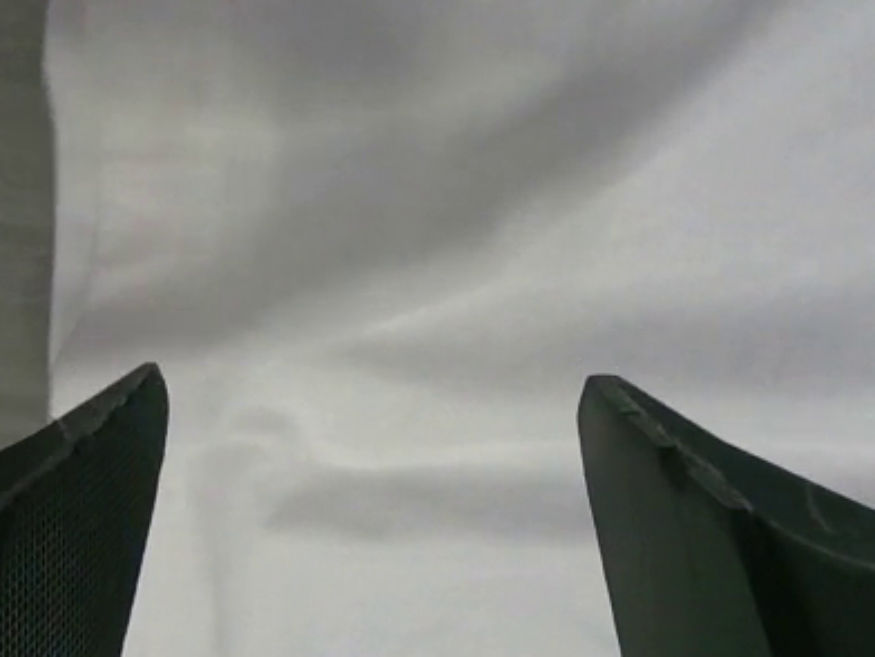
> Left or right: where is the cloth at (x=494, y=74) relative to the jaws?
Right
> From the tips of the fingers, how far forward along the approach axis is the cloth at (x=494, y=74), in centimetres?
6.1 centimetres
